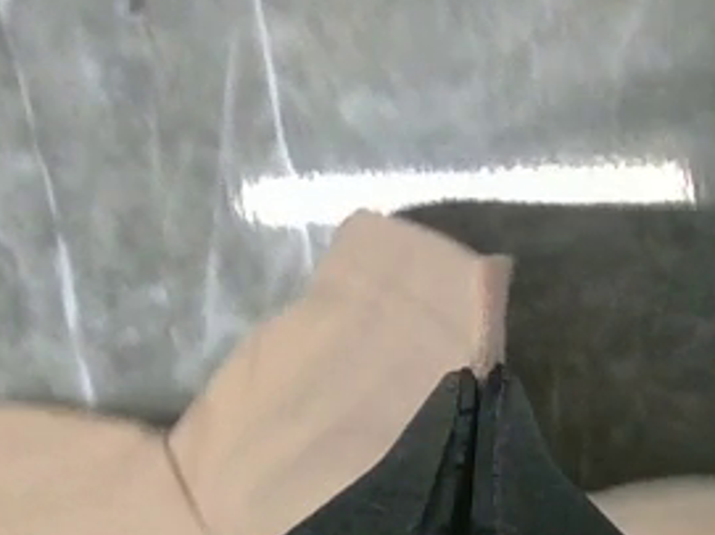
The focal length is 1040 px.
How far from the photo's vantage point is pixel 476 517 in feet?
0.315

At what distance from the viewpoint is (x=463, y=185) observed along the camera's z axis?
306mm

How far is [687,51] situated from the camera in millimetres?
270

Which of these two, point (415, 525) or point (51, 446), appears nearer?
point (415, 525)

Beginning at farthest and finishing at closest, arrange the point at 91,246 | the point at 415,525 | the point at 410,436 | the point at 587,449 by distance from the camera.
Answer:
the point at 91,246 → the point at 587,449 → the point at 410,436 → the point at 415,525

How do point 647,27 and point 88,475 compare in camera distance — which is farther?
point 88,475

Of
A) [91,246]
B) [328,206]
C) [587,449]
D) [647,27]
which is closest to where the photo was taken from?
[647,27]

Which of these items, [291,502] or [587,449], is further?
[291,502]

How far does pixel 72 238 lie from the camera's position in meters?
0.379

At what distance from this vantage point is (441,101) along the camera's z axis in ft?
1.005

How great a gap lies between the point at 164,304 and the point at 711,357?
0.183 meters

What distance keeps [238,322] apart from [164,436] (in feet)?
0.169

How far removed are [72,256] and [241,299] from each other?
0.070 meters

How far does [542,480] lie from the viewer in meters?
0.100

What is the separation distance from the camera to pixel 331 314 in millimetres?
325

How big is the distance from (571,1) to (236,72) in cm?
11.2

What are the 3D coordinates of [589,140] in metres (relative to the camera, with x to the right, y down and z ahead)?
(0.065, -0.036, 0.286)

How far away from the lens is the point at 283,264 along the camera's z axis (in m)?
0.338

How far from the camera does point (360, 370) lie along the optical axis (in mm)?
319

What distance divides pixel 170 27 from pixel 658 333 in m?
0.186

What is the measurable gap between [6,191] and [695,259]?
24.6 centimetres

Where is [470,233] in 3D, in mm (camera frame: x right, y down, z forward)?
(34, -10, 306)

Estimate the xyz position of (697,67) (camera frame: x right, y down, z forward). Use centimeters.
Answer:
(9.1, -5.4, 26.9)
